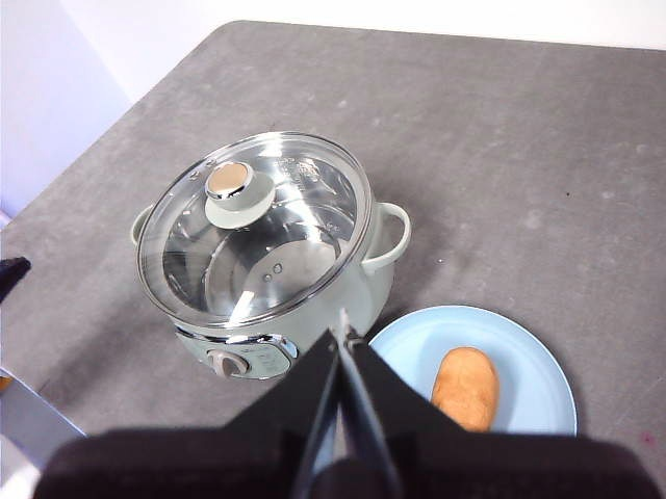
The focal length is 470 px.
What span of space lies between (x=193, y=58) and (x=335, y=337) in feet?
3.256

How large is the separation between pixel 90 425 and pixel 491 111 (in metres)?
0.643

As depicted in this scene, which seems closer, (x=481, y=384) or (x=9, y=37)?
(x=481, y=384)

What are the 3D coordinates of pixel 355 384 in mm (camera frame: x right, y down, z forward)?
(3, 28, 98)

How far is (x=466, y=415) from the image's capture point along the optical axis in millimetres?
383

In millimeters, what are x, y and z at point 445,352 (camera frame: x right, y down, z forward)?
(105, 105, 470)

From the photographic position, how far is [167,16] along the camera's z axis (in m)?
1.139

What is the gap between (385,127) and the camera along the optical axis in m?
0.697

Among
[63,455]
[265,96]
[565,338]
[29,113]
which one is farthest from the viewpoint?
[29,113]

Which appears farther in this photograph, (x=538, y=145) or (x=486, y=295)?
(x=538, y=145)

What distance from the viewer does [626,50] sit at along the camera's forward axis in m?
0.660

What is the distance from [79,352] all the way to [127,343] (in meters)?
0.067

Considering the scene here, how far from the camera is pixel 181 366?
0.546 meters

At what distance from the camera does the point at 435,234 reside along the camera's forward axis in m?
0.563

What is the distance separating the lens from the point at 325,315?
0.423m

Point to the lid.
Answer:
[255, 222]

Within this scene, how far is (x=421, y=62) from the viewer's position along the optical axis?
76.7cm

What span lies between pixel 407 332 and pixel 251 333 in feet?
0.543
